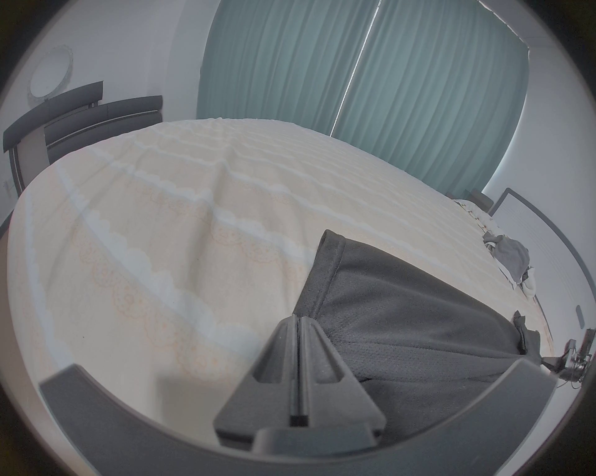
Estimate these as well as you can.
Operator: Please determine how far apart the spot at pixel (308, 206) and the spot at pixel (402, 223) are. Report lengths in metres.
Robot: approx. 0.165 meters
Operator: Give me the depth of the spot at pixel (308, 206). Report lengths in metres.
Robot: approx. 0.178 meters
Operator: Camera-to-spot at pixel (366, 137) range? Report lengths in metres.
Robot: approx. 1.246 meters
Operator: How far back from the lens is the spot at pixel (402, 223)? Report lengths in metres.
Robot: approx. 0.228 meters
Operator: So is the spot at pixel (367, 146) further from the camera than 3.1 meters, would you say?
Robot: no
